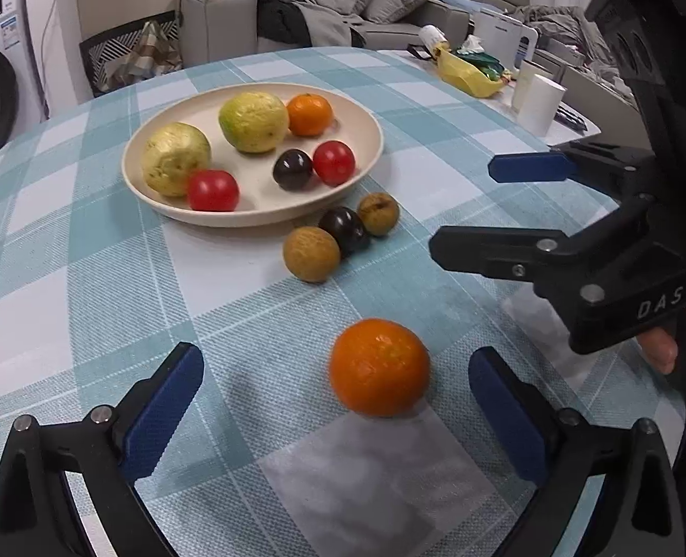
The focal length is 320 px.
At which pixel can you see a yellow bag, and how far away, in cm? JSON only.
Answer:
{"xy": [465, 73], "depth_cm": 57.6}

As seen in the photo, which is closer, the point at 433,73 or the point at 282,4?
the point at 433,73

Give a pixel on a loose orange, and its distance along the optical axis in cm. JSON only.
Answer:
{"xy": [379, 365], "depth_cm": 11.1}

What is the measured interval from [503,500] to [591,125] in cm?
110.9

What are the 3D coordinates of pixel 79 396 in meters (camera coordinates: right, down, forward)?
(-0.127, 0.062, 0.111)

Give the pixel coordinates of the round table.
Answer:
[54, 260]

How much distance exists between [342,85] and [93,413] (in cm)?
39.8

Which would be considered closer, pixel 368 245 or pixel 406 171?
pixel 368 245

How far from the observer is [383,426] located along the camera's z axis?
0.423 feet

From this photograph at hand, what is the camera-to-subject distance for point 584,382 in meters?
0.15

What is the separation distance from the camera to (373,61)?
429mm

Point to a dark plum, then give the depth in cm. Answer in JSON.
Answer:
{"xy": [344, 229], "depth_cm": 16.8}

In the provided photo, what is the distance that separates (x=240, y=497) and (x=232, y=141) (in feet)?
0.72

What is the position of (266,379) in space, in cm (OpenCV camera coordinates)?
(-3.3, 4.5, 13.6)

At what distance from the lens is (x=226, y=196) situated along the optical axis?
0.17 m

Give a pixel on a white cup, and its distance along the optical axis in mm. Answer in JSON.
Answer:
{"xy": [541, 105], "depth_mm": 492}

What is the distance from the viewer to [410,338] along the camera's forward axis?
0.12m

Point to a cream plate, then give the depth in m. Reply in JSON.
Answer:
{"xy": [252, 183], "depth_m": 0.208}

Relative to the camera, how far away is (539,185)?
0.859ft

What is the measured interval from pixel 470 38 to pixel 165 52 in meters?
1.35

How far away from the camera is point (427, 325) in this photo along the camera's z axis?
162 millimetres

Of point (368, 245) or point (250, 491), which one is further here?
point (368, 245)

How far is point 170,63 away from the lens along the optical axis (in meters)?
1.14
